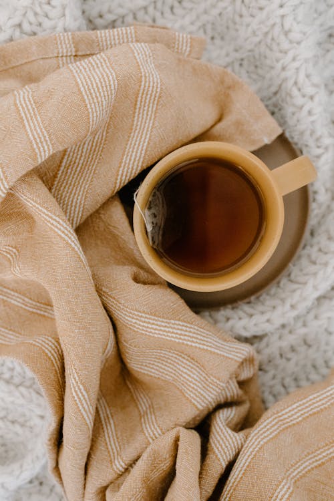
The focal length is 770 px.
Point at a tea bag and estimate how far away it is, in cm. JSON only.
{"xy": [165, 215], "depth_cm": 50.5}
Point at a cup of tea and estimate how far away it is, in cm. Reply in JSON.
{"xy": [214, 214], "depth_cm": 51.4}
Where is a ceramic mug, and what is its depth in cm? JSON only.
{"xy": [262, 182], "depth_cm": 47.9}
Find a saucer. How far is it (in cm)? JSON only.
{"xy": [282, 249], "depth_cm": 52.0}
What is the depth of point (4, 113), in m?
0.448
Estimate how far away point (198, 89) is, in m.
0.505
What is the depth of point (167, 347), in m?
0.492
